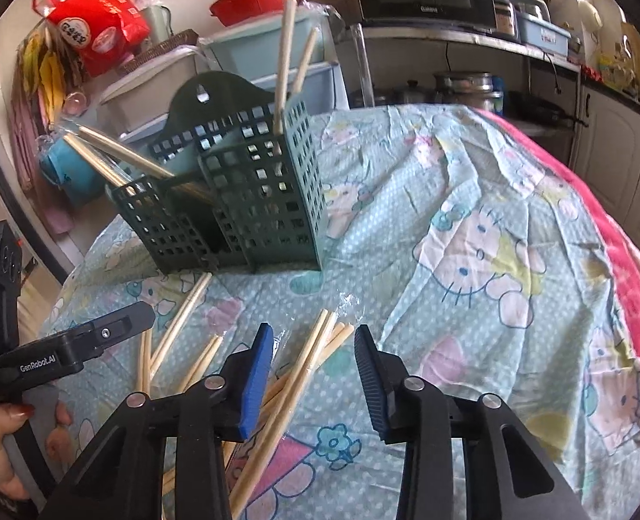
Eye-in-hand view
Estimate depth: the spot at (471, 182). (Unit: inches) 9.6
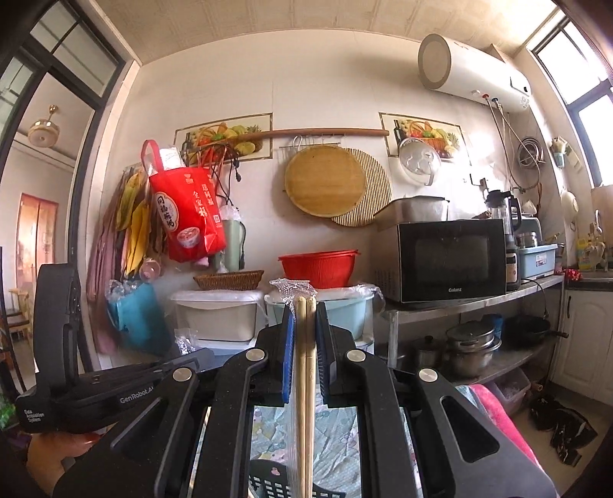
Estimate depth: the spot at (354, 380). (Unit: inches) 2.8
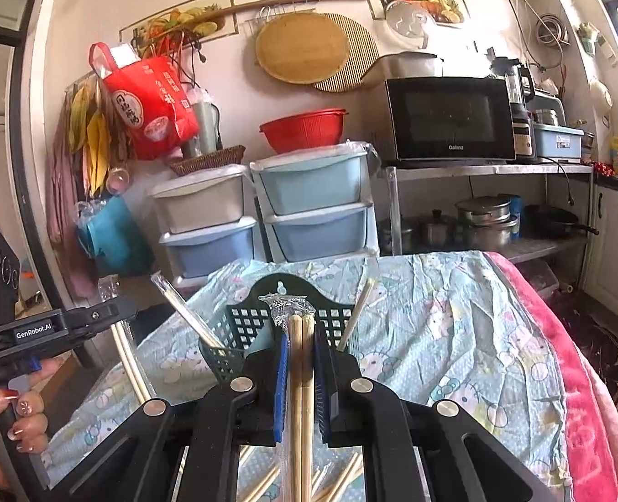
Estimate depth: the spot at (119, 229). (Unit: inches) 37.6
